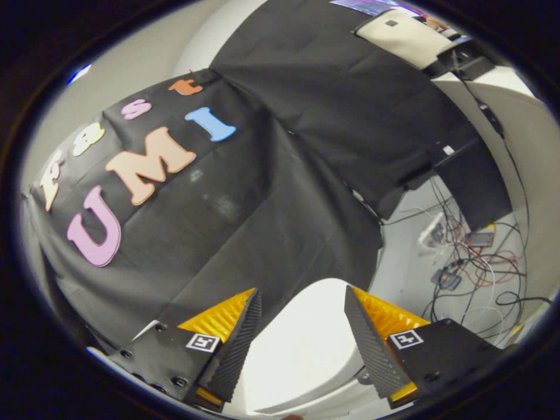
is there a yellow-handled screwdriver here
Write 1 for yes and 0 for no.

0

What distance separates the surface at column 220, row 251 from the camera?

707 millimetres.

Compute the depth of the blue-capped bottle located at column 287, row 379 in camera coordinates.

I can't see the blue-capped bottle here.

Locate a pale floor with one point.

column 405, row 262

